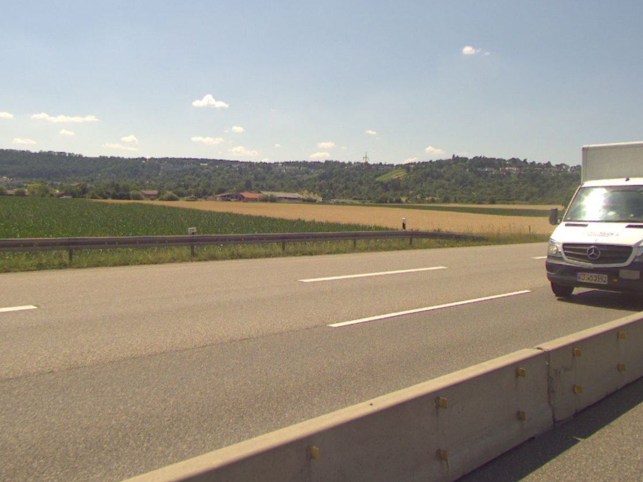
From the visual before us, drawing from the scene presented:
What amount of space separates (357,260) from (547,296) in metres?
7.68

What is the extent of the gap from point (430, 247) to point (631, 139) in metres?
13.1

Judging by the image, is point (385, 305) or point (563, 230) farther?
point (563, 230)

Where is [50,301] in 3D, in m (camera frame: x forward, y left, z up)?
(8.87, 4.40, -0.96)

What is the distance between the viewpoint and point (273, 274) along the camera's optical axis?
1369cm

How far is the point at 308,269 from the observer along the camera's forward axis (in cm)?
1514

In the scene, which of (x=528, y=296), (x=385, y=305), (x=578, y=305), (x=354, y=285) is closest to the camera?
(x=385, y=305)

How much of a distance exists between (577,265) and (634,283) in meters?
0.90

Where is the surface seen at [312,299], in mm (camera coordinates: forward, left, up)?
(9918, 186, -960)

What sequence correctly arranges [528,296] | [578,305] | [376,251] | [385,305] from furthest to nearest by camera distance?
[376,251] → [528,296] → [578,305] → [385,305]

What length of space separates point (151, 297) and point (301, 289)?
2973mm

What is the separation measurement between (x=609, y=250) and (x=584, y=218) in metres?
1.13

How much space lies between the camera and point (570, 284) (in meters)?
11.7

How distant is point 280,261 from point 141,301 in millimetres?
8223

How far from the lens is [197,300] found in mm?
9505

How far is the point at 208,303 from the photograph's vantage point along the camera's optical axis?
30.5 feet

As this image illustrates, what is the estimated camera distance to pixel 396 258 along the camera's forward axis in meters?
19.2

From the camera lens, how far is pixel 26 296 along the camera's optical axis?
9.28m

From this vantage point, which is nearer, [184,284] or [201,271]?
[184,284]

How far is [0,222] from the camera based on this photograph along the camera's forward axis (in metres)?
42.2

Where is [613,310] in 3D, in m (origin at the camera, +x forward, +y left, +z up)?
(9.73, -4.55, -1.04)

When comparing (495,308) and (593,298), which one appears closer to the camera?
(495,308)

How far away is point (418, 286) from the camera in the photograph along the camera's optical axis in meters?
12.1
